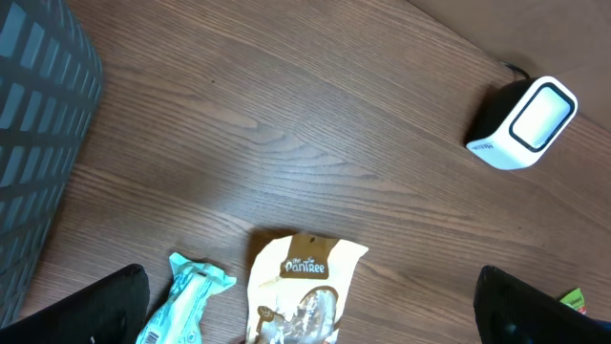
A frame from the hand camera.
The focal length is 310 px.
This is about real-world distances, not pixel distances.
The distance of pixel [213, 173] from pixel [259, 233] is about 9.7 cm.
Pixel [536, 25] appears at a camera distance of 41.8 cm.
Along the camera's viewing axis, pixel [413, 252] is 47.0 cm out.
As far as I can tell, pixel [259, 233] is 40.3 cm from the camera.
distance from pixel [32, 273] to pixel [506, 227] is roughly 66.3 cm
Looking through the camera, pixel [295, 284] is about 37.7 cm away.
